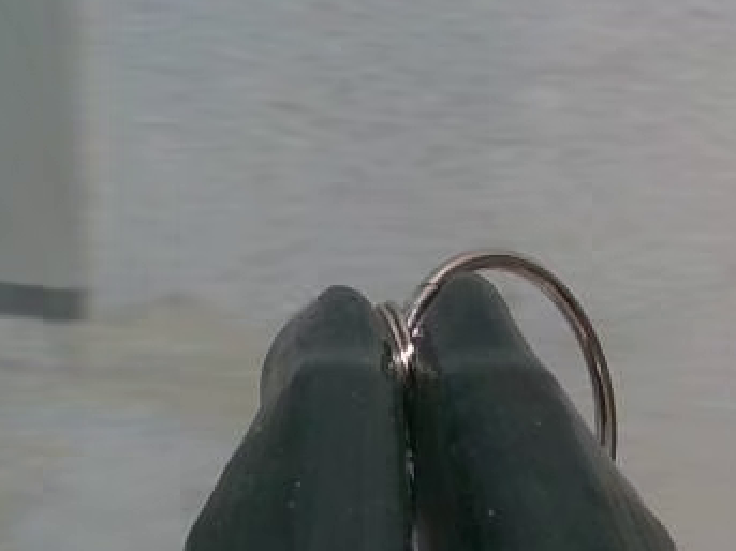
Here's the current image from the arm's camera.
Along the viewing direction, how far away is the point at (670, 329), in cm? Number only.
20.5
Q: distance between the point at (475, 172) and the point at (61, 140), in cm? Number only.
8.8
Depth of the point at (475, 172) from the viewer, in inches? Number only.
7.4
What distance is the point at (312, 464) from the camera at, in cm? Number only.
6.6
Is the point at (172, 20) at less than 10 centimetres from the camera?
no
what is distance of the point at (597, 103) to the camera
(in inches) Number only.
7.2
